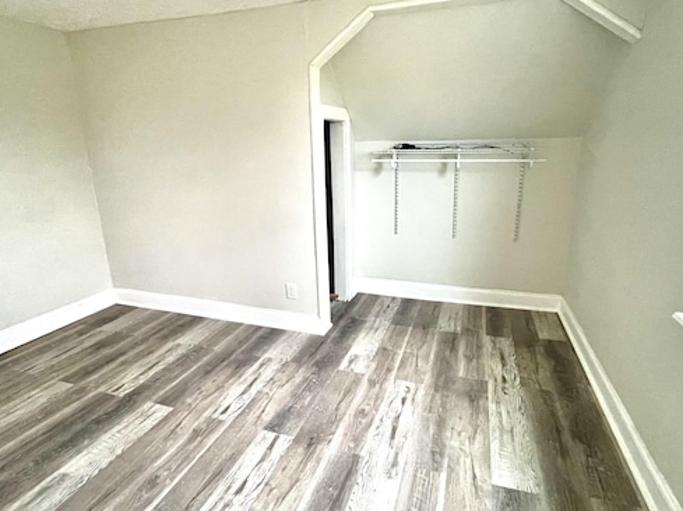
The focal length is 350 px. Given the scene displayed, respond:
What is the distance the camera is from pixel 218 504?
1.55 meters

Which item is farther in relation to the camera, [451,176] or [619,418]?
[451,176]

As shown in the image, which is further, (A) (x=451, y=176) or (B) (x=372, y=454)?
(A) (x=451, y=176)

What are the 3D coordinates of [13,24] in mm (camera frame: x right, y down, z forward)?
(-2298, -1645, 2588)

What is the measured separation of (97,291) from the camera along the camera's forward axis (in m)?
3.42

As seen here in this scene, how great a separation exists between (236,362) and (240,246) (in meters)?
0.90

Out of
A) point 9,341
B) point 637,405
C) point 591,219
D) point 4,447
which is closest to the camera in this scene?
point 637,405

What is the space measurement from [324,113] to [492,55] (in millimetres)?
1246

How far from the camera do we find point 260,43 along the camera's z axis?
7.78 feet

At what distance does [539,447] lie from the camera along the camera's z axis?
5.51 ft

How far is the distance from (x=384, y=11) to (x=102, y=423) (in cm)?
283

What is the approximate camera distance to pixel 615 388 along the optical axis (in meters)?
1.78

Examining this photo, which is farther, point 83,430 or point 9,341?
point 9,341

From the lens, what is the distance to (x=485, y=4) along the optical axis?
6.30 feet

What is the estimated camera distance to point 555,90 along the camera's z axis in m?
2.31

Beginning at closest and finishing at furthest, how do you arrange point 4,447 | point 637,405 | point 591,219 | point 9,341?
1. point 637,405
2. point 4,447
3. point 591,219
4. point 9,341

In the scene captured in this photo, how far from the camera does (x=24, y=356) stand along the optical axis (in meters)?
2.74

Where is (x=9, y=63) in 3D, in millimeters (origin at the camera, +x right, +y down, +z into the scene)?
(-2323, -1368, 2603)

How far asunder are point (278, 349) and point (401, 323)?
3.33 ft

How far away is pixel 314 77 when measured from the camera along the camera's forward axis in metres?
2.32

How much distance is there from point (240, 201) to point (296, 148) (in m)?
0.64

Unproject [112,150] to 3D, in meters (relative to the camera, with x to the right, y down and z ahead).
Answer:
(-1.91, -0.91, 3.09)

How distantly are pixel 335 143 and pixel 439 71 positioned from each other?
3.31 feet
